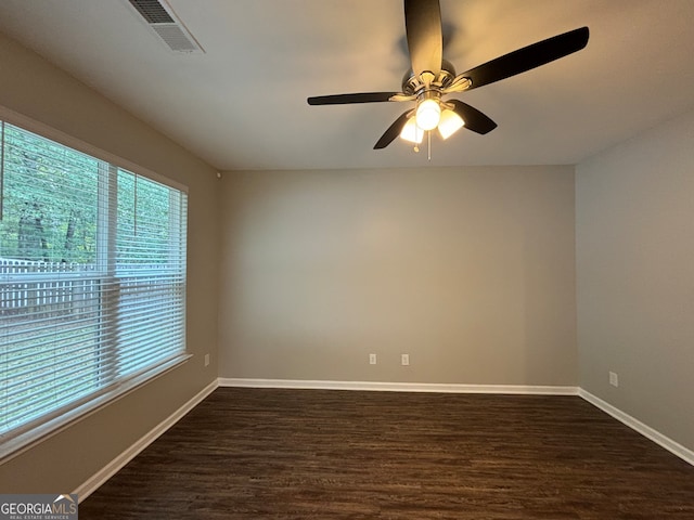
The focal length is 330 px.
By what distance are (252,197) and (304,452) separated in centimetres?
273

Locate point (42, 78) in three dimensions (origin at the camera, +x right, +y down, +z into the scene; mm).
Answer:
(-1631, -974, 1768)

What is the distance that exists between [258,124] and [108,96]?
0.97 meters

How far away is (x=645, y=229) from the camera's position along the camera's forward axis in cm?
272

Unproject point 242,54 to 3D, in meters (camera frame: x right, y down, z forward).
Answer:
(-0.55, -1.07, 1.72)

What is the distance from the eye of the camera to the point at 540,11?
141cm

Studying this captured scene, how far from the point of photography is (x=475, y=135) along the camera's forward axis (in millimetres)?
2775

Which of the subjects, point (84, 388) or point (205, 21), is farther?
point (84, 388)

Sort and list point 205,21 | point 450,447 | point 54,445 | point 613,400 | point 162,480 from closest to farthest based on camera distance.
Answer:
point 205,21, point 54,445, point 162,480, point 450,447, point 613,400

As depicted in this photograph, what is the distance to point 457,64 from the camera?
179 centimetres

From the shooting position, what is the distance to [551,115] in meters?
2.40

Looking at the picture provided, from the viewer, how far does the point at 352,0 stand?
137 centimetres

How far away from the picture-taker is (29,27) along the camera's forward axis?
1526 millimetres

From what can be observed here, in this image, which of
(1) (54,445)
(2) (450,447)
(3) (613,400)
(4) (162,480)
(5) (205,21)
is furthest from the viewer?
(3) (613,400)

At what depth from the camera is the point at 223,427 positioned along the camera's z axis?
285 cm

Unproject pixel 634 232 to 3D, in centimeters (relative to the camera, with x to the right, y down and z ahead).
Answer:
(247, -24, 283)

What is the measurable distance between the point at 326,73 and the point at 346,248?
217 cm

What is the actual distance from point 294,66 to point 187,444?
2796 mm

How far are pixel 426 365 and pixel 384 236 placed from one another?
5.04 feet

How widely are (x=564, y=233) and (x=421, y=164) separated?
5.73ft

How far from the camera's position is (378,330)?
148 inches

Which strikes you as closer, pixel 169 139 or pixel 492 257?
pixel 169 139
